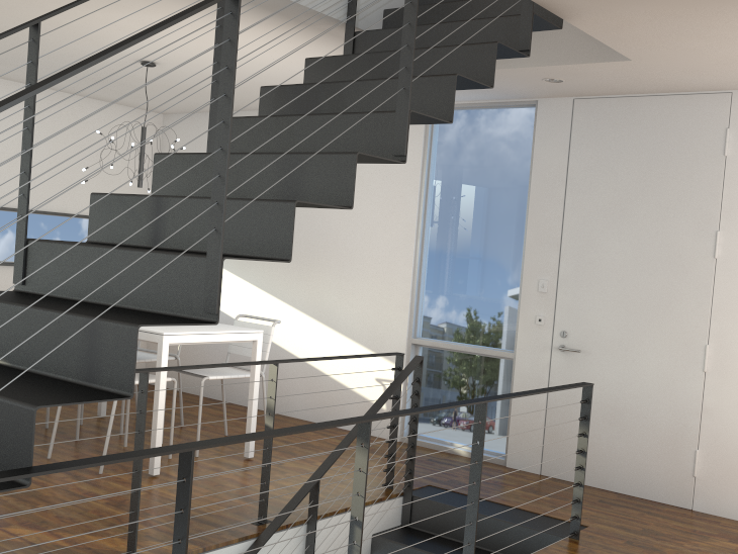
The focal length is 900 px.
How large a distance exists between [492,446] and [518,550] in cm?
135

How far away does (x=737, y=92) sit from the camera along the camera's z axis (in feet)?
15.0

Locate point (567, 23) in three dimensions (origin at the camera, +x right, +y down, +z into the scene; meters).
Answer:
(0.97, -1.23, 4.36)

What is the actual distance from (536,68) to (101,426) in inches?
133

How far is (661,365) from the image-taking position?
15.6 ft

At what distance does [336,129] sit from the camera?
3.00 metres

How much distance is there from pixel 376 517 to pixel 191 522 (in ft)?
3.25

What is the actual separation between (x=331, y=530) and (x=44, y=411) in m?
2.66

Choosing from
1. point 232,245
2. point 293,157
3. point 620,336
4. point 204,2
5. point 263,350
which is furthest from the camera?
point 263,350

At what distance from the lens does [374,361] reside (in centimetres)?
596

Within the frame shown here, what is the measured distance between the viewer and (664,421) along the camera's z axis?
4745 millimetres

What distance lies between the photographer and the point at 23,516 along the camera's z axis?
3.76 metres

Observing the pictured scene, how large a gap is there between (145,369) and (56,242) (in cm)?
80

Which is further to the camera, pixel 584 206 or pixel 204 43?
pixel 584 206

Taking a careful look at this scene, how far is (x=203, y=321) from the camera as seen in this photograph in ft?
7.42

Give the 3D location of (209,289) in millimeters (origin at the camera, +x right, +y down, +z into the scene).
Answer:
(-398, 32, 2260)

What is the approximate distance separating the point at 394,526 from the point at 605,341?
5.11 ft

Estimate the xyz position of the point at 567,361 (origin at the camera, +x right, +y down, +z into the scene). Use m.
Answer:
(1.14, 0.48, 5.10)

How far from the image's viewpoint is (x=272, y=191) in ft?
9.29

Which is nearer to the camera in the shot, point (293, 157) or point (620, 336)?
point (293, 157)

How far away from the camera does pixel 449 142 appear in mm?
5733

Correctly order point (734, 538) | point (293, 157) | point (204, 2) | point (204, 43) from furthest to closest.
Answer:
point (204, 43) → point (734, 538) → point (293, 157) → point (204, 2)

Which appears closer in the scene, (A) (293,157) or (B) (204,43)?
(A) (293,157)
